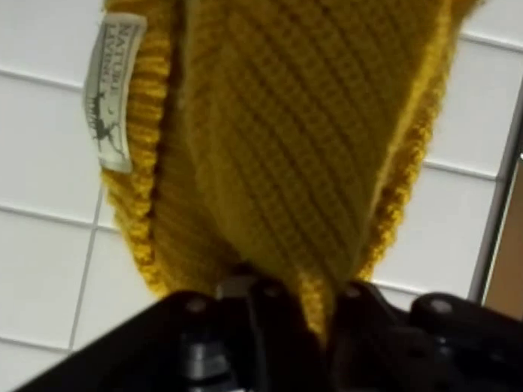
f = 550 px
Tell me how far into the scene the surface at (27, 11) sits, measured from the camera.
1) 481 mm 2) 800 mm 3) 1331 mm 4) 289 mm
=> 4
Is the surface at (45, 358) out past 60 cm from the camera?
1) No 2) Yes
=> 1
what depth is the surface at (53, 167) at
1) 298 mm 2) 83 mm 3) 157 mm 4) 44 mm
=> 1
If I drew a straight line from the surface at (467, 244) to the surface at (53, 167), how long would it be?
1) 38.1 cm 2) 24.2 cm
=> 2
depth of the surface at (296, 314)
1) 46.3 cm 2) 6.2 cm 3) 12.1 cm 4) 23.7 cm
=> 3
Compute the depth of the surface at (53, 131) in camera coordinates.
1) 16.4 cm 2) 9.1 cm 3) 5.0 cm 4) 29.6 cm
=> 4
